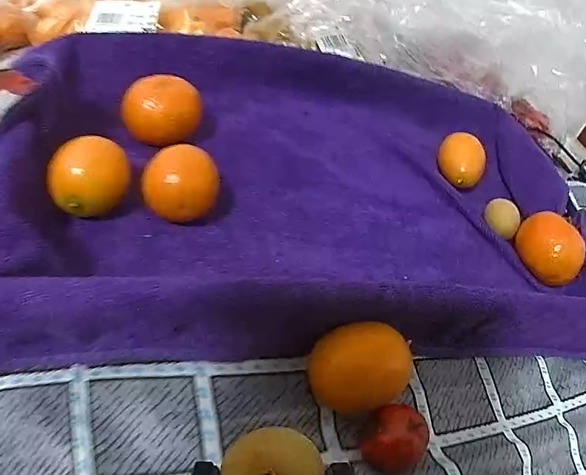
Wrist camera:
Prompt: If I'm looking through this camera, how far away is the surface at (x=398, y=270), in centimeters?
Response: 20.9 centimeters

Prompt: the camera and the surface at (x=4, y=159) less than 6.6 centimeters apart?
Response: no

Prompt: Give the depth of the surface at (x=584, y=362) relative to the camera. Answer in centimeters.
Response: 21.3 centimeters

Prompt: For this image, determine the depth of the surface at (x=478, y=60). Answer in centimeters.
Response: 33.5 centimeters

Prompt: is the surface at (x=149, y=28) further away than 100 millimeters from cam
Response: yes

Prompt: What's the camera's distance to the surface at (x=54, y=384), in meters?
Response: 0.127 meters

